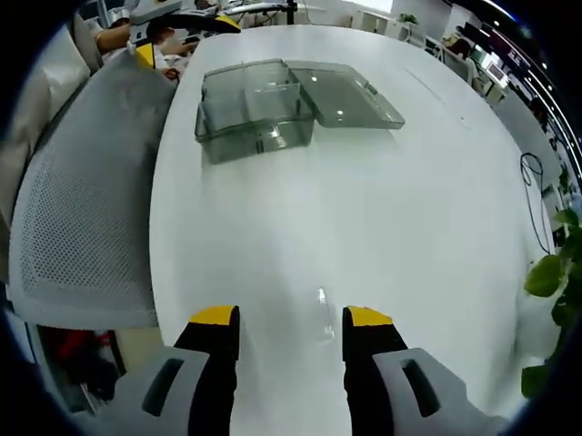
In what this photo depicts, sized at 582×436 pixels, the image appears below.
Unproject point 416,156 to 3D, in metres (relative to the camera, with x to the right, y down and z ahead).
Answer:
(0.162, -0.085, 0.202)

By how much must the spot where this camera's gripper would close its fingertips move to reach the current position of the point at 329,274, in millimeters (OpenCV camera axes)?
(27, -18, 26)

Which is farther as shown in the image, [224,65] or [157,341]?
[224,65]

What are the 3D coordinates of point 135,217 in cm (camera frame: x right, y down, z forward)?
(-17.8, -0.5, 16.7)

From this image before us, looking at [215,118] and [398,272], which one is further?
[215,118]

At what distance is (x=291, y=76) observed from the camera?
0.196m

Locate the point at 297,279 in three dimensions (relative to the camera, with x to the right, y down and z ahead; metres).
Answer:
(0.005, 0.046, 0.151)

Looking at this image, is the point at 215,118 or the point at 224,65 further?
the point at 224,65

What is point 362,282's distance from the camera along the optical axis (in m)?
0.149

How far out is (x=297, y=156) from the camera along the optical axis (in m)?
0.195

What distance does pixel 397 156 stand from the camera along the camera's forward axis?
200 mm

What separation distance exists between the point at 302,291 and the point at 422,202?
16.1 centimetres

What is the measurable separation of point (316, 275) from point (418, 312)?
108 mm

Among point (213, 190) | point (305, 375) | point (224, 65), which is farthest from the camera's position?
point (224, 65)

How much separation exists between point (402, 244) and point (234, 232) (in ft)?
0.515

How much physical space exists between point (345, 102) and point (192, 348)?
0.880 ft

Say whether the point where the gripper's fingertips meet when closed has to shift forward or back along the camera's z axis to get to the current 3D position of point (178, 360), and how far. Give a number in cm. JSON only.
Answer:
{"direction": "back", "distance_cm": 7.6}

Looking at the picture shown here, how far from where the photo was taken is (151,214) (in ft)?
0.554

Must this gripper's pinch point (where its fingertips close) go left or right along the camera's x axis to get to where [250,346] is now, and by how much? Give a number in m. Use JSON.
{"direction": "left", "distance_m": 0.037}

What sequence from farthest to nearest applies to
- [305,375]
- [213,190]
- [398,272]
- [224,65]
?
[224,65], [213,190], [398,272], [305,375]

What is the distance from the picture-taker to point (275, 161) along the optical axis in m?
0.192

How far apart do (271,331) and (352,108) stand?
0.247 metres

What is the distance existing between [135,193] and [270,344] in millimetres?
233

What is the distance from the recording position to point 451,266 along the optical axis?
0.498ft

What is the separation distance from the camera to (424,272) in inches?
5.95

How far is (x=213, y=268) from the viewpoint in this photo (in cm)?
15.2

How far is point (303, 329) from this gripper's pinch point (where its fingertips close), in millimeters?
26
